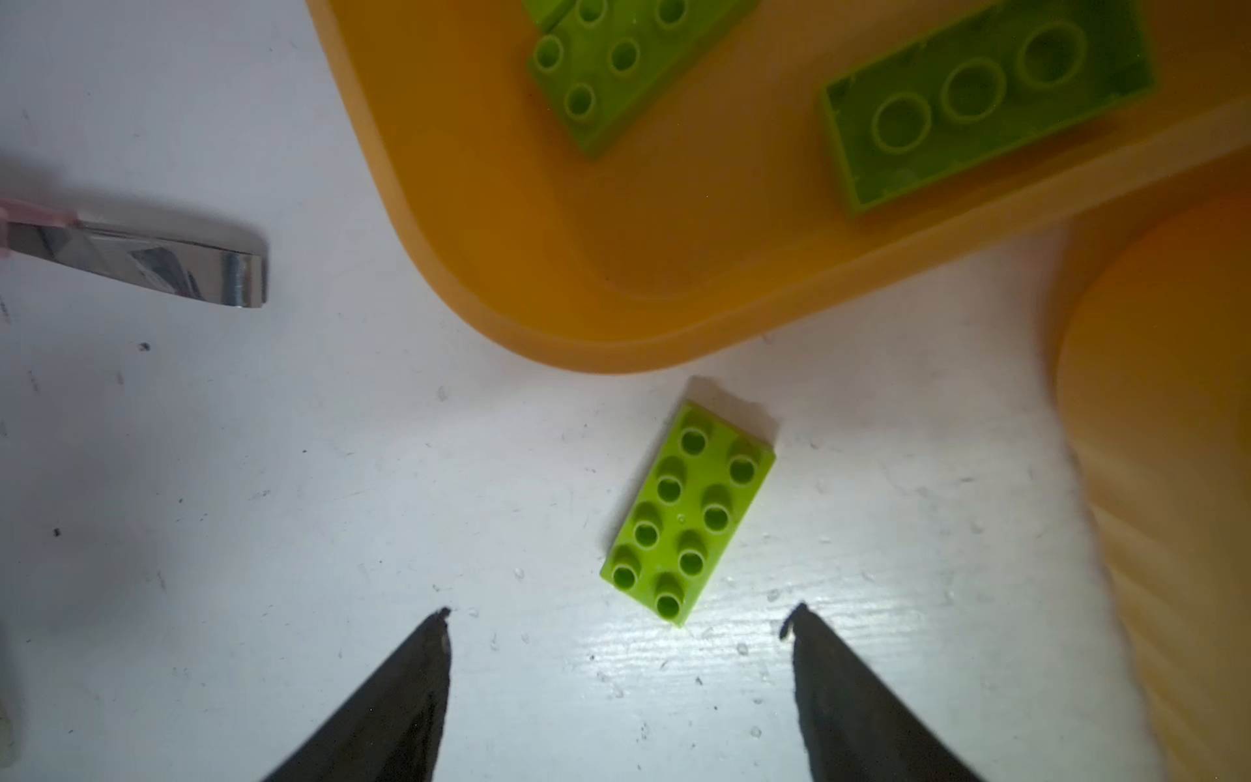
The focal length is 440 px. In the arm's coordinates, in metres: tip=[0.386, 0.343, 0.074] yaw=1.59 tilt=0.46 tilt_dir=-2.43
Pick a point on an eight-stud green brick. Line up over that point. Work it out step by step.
Eight-stud green brick: pixel (688, 515)
Spot straight below the gripper: (666, 532)
Offset right in the image ≈ 0.007 m
Offset up in the image ≈ 0.006 m
Image right, in the arm's axes = (cos(yaw), sin(yaw)) = (cos(1.59), sin(1.59)) = (-0.019, 1.000)
Image up, in the arm's axes = (-sin(yaw), cos(yaw)) = (-1.000, -0.019)
Move = offset right × image right + offset up × image up = 0.007 × (-0.019, 1.000) + 0.006 × (-1.000, -0.019) = (-0.006, 0.007) m
New position = tip + move = (0.386, 0.343) + (-0.006, 0.007) = (0.380, 0.350) m
Distance to move = √((-0.006)² + 0.007²) = 0.009 m
Lined up before moving (within 0.02 m)? 0.009 < 0.02, so yes
